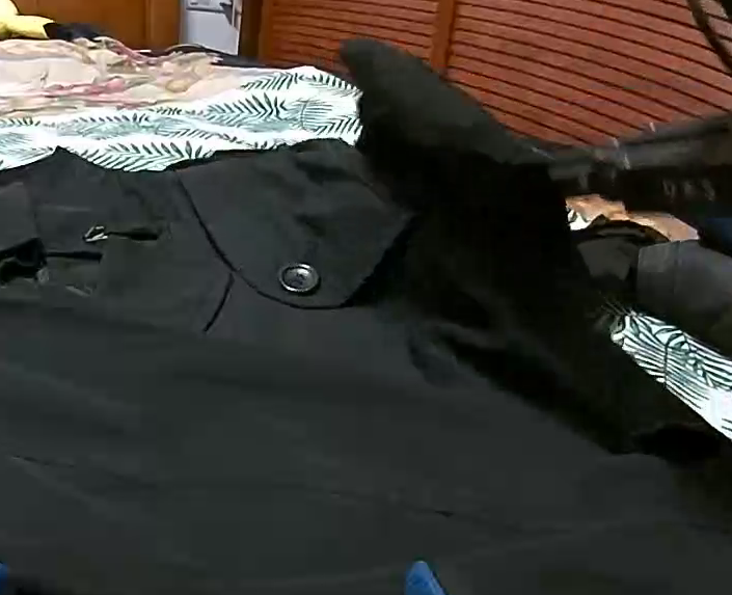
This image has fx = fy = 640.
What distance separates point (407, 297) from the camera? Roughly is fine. 0.34 m
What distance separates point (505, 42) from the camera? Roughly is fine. 0.95 m
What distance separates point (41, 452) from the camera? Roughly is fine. 0.18 m
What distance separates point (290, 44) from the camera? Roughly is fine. 1.44 m
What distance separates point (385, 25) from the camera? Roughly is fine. 1.17 m
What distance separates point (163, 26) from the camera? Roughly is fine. 1.63 m
